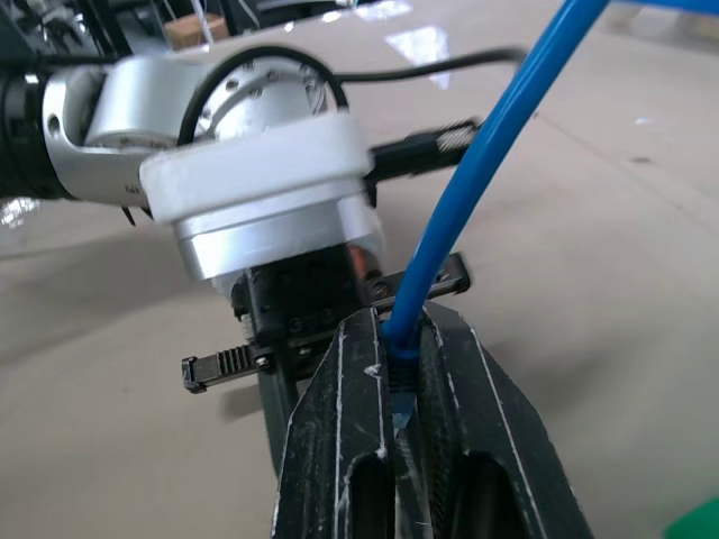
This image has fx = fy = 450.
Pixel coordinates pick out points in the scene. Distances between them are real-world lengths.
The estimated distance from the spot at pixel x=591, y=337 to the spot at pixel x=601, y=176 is 11 centimeters.
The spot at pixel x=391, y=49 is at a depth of 44 centimeters.
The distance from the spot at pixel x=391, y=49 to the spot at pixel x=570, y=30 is 42 centimeters.
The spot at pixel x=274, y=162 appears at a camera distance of 10 centimeters.
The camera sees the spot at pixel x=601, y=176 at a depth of 24 centimeters.
